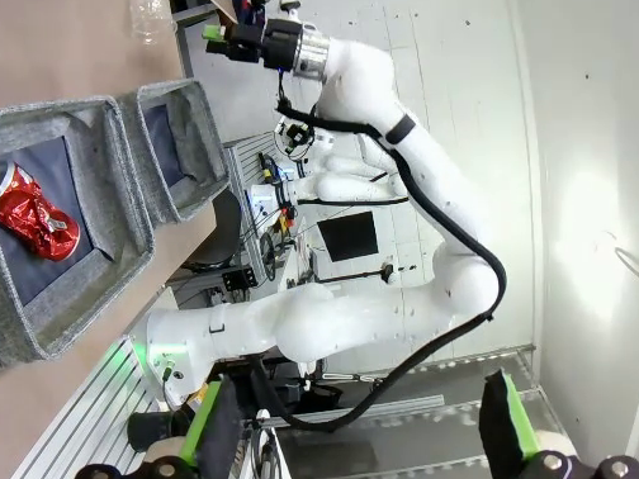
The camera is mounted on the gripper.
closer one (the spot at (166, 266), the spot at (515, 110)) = spot at (166, 266)
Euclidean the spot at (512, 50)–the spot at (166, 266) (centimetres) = 345
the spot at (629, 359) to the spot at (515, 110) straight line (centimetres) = 213
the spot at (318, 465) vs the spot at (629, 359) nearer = spot at (629, 359)
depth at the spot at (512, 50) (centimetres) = 325
